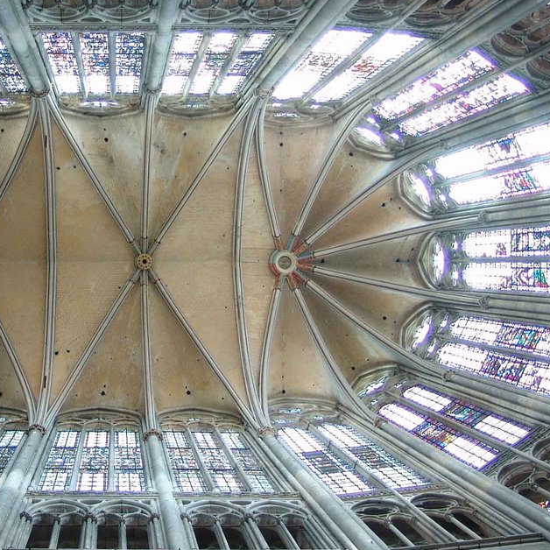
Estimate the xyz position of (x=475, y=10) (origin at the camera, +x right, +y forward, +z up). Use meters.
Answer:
(4.12, 15.13, 5.45)

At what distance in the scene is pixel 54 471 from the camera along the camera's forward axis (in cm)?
1766

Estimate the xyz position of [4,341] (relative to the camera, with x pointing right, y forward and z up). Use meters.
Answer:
(-8.70, 24.08, -2.15)

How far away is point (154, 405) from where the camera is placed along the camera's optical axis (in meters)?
23.5

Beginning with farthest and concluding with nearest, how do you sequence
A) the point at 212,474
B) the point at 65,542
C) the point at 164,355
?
the point at 164,355 > the point at 212,474 > the point at 65,542

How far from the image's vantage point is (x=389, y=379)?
25.6m

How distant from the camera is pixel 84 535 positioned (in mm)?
13972

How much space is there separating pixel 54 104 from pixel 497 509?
1607cm

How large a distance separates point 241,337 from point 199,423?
396 centimetres

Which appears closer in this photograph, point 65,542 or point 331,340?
point 65,542

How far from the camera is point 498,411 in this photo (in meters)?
19.6

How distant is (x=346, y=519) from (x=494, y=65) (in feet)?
35.9

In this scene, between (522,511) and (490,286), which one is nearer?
(522,511)

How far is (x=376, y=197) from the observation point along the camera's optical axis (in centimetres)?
2691

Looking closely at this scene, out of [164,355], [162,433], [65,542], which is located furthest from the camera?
[164,355]

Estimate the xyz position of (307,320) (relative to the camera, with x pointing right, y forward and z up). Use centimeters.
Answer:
(120, 2707, -164)

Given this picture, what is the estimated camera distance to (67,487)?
1654 cm

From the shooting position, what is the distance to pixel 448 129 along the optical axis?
70.0 ft

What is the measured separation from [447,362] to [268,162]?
9.17 m

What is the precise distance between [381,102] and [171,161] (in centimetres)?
732

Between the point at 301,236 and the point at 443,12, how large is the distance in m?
13.2

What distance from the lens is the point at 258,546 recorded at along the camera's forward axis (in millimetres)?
13851

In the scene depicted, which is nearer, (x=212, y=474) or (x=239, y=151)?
(x=212, y=474)
